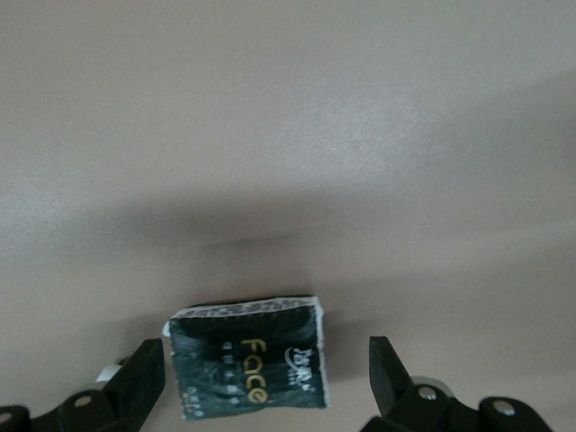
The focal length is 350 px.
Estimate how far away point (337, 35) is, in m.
0.173
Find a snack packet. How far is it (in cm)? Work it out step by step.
Pixel: (248, 366)
Endpoints: (173, 364), (322, 350)
Size in the image = √((322 - 173)² + (364 - 350)²) = 150 px
Real size ≈ 7.0 cm
Depth = focal length · real size / size in the image = 350 · 7.0 / 150 = 16.3 cm
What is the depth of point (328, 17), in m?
0.173
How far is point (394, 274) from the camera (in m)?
0.187
